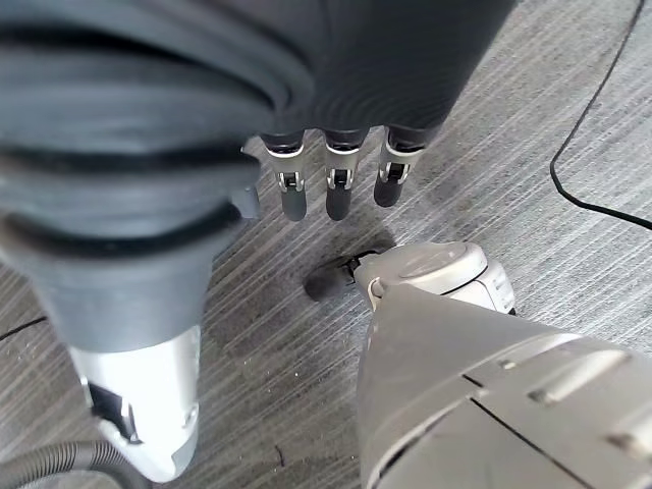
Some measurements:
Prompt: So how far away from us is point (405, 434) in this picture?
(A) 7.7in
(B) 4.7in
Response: (B) 4.7in

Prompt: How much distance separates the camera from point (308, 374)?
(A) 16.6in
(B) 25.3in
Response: (B) 25.3in

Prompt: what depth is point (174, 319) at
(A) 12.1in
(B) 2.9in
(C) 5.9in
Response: (B) 2.9in

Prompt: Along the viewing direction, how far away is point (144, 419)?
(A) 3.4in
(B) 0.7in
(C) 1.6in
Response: (A) 3.4in

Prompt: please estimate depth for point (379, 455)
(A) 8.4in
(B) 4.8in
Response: (B) 4.8in

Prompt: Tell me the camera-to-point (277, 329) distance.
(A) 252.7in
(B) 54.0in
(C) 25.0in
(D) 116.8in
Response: (C) 25.0in

